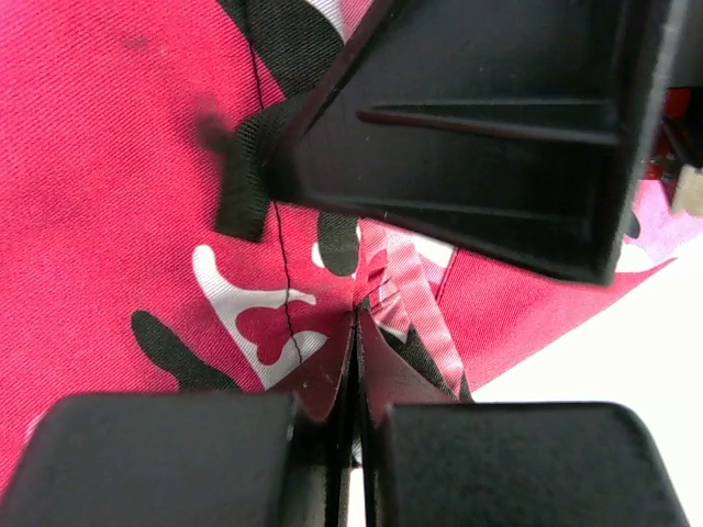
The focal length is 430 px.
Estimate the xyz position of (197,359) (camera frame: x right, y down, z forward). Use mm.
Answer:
(-49, 29, 130)

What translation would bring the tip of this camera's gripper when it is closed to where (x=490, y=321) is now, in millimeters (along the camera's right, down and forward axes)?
(49, 2, 5)

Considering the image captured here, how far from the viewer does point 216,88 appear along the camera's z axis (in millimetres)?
105

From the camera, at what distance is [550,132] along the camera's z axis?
6.6cm

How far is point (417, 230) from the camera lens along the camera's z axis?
0.292ft

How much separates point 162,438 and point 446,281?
12.8cm

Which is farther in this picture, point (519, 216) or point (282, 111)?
point (282, 111)

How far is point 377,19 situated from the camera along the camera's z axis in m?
0.07

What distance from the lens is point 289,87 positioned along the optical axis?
10.8cm

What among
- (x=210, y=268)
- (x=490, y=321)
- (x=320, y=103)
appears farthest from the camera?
(x=490, y=321)

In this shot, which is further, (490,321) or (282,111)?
(490,321)

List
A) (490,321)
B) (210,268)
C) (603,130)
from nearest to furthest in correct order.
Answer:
(603,130)
(210,268)
(490,321)

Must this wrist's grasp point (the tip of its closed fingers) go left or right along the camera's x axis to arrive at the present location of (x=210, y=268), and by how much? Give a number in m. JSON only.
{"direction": "left", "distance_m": 0.039}

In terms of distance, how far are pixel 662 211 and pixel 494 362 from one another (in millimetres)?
94

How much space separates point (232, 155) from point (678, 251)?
17.8 cm

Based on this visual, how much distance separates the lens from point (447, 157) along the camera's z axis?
0.274ft

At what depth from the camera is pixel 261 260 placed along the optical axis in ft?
0.41

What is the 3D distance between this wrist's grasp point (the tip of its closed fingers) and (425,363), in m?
0.03

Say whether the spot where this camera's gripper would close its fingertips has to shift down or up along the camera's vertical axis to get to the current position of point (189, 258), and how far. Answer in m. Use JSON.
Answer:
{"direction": "up", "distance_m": 0.020}

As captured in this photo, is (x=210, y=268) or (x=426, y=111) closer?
(x=426, y=111)

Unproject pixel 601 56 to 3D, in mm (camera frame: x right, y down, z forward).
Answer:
(37, -31, 64)

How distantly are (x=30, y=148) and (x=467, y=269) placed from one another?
0.426 ft

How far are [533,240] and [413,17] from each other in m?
0.04

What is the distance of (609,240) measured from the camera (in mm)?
68

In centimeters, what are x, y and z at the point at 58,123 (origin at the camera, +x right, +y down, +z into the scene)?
(-6.9, -3.3, 9.8)

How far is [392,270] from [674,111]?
0.09 metres

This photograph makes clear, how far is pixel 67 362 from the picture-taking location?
0.12 m
